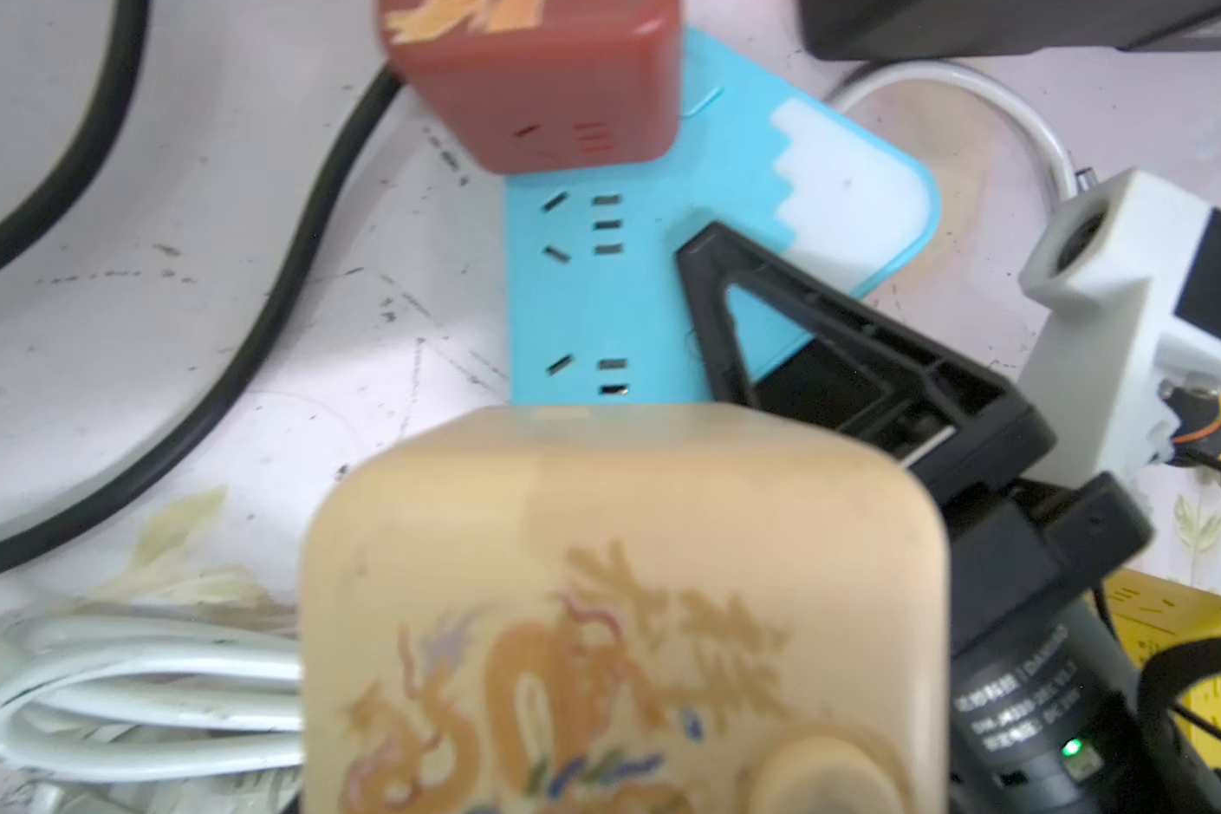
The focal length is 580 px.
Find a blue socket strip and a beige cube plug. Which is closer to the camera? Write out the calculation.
Blue socket strip: at (605, 289), depth: about 15.9 cm
Beige cube plug: at (625, 658), depth: about 5.0 cm
Compare the depths: 5.0 < 15.9
Closer to the camera: beige cube plug
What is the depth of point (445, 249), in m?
0.186
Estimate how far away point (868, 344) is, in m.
0.139
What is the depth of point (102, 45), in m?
0.153
